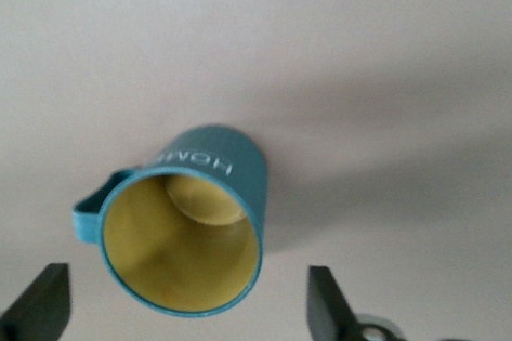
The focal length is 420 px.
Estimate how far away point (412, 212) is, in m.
0.281
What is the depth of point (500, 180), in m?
0.267
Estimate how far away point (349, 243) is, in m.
0.293
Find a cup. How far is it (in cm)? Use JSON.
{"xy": [187, 235], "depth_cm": 28.4}
